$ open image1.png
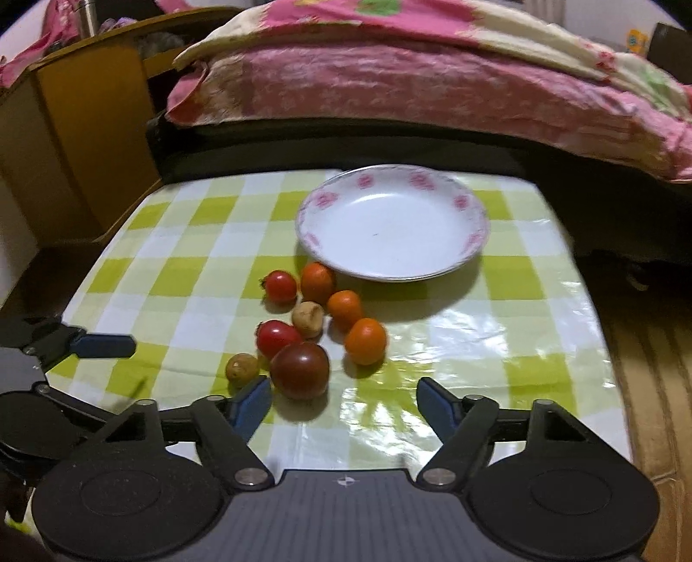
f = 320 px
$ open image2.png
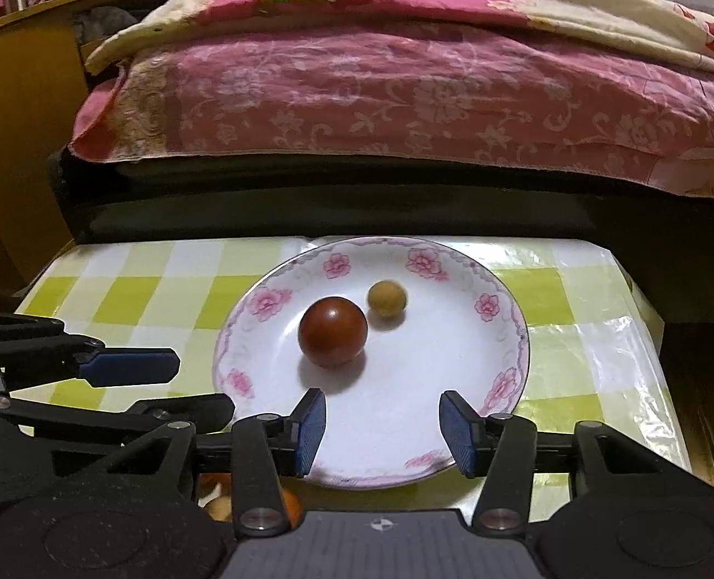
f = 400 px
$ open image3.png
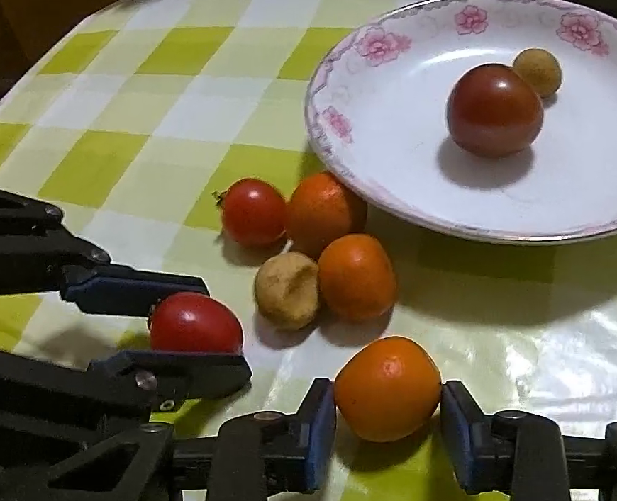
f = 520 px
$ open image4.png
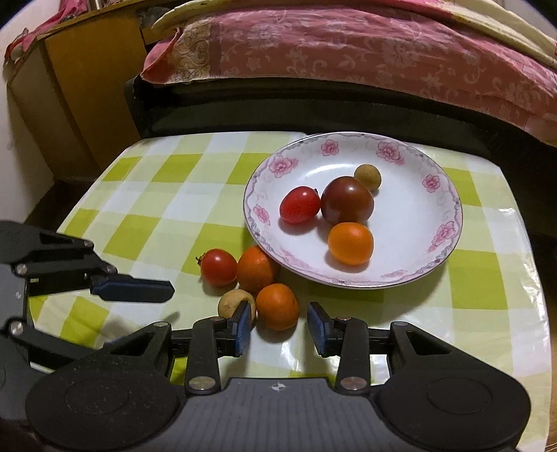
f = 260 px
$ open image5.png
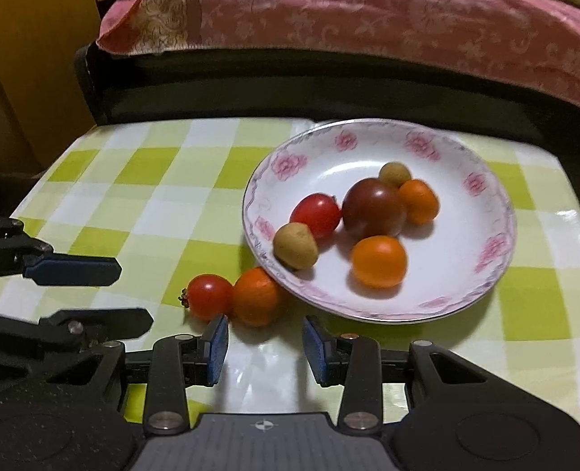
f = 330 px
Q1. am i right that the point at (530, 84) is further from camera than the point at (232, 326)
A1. Yes

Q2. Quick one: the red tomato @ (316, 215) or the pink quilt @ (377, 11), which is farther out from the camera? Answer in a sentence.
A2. It would be the pink quilt.

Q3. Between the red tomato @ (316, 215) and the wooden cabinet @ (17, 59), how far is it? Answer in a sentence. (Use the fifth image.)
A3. I'd say 75.0 centimetres.

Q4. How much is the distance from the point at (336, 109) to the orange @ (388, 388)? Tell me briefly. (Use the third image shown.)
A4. Estimated: 14.8 centimetres.

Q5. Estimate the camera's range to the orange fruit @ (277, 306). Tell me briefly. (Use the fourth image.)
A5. 14.3 centimetres.

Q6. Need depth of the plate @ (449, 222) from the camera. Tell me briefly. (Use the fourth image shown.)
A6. Close to 17.1 centimetres.

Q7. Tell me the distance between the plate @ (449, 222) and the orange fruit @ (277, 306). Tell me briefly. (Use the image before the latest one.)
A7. Straight line: 14.7 centimetres.

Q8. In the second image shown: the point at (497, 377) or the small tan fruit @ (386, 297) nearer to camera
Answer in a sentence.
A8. It's the point at (497, 377).

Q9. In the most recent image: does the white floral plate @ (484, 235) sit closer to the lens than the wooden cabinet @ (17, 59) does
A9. Yes

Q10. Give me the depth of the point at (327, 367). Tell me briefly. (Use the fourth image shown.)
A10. 15.3 centimetres or so.

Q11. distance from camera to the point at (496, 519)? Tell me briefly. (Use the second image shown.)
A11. About 5.5 centimetres from the camera.

